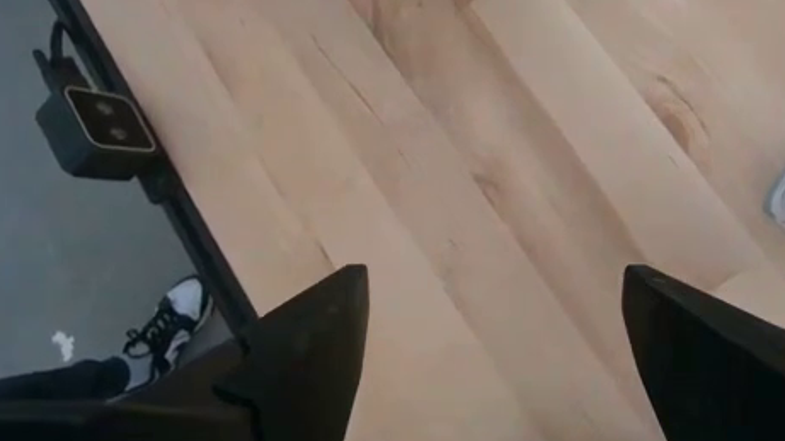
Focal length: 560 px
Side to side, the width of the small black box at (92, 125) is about 0.054 m.
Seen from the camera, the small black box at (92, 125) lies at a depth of 0.305 m.
